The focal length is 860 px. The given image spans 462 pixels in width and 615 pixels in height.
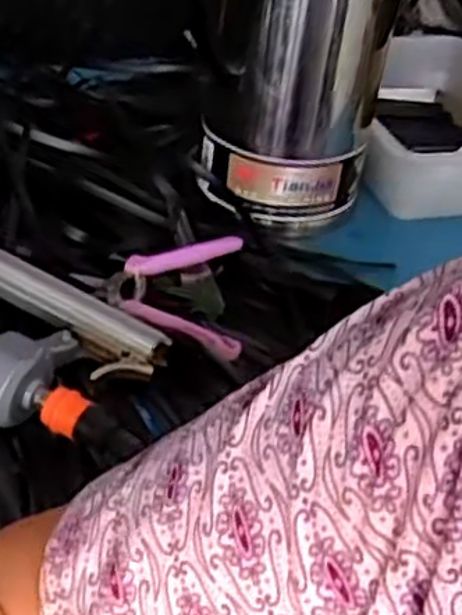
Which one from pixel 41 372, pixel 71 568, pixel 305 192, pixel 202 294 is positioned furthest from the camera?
pixel 305 192

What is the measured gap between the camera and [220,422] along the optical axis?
0.265 m

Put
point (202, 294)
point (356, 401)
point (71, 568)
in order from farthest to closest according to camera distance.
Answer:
1. point (202, 294)
2. point (71, 568)
3. point (356, 401)

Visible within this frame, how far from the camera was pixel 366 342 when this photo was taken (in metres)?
0.230

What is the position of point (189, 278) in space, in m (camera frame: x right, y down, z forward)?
(-0.033, -0.023, 0.683)

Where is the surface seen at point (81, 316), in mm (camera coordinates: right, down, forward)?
(-104, 6, 588)

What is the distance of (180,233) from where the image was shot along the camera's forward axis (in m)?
0.723

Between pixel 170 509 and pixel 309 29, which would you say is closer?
pixel 170 509

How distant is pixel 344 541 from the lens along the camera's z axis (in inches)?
8.67

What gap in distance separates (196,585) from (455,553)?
8.2 cm

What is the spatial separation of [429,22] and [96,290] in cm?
66.0

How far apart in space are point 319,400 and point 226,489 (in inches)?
1.52

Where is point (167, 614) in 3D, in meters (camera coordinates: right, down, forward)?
(-0.019, 0.090, 0.253)

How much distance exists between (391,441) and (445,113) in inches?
30.65

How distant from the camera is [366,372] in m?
0.224

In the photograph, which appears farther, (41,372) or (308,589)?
(41,372)

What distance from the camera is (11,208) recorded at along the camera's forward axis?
2.286 feet

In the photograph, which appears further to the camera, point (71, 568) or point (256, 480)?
point (71, 568)

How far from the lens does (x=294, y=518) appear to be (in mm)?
228

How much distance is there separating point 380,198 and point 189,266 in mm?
222

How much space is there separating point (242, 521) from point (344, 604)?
3.4 centimetres

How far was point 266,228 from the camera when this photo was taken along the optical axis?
2.495ft

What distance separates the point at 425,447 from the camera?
0.206 m
